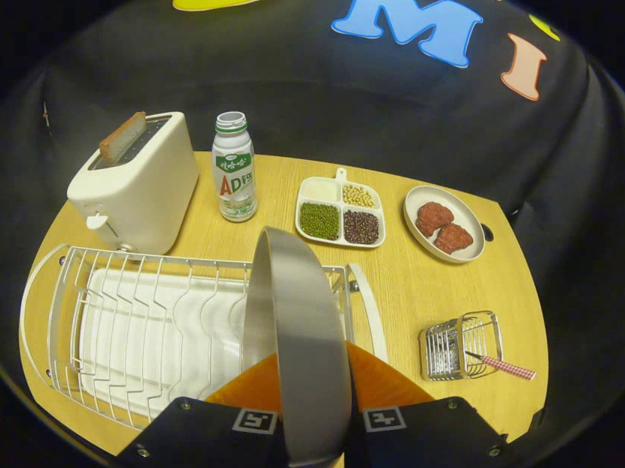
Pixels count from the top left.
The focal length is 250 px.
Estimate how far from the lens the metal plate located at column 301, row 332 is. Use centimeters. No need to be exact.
around 8cm
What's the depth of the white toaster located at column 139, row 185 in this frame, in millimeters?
around 215mm
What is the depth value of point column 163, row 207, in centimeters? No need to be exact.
around 28cm
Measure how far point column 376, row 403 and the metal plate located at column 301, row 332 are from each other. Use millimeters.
around 43mm
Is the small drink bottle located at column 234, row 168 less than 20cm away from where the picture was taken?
no
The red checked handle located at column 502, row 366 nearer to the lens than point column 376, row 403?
no
